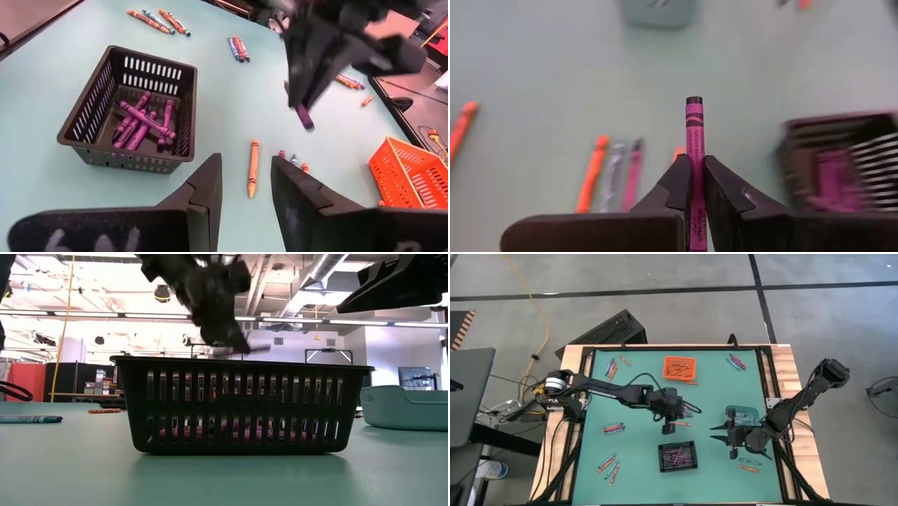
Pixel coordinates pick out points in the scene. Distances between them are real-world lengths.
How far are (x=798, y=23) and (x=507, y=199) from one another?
369 millimetres

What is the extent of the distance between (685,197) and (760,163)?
17.2cm

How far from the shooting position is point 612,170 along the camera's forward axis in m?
0.201

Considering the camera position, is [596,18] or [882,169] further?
[596,18]

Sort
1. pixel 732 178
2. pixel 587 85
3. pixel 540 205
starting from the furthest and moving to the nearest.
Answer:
pixel 587 85 → pixel 540 205 → pixel 732 178

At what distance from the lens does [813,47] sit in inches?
10.94

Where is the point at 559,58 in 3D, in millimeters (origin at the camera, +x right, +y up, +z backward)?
(-125, 74, -240)

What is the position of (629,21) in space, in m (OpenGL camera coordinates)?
(-0.055, 0.126, -0.265)

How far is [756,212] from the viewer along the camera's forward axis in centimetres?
5.8

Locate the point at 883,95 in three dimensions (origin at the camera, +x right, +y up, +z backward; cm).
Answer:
(24.2, 3.9, -26.1)

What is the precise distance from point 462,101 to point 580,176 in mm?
138

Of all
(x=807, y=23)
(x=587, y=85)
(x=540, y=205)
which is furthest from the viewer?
(x=807, y=23)

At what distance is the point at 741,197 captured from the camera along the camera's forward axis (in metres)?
0.066

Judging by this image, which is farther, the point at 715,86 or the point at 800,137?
the point at 715,86

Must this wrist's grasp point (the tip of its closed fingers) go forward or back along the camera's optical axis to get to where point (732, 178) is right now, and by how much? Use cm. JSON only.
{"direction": "back", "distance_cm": 3.0}

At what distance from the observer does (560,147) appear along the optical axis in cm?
20.7

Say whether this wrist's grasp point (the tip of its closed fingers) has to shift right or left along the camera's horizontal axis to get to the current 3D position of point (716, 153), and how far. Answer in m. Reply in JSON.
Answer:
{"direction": "right", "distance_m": 0.029}

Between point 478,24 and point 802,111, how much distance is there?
36.5cm

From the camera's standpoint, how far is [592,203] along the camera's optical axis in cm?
19.1

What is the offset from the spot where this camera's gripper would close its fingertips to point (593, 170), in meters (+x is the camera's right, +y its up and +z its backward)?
(-0.082, -0.018, -0.088)

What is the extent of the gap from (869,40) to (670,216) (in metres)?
0.378

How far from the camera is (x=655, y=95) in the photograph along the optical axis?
235 mm

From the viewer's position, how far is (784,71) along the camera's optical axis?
261mm

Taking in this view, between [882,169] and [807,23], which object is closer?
[882,169]

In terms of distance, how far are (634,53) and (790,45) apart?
0.616 feet

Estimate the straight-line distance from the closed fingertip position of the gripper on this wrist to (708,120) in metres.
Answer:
0.126

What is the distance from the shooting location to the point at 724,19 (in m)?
0.280
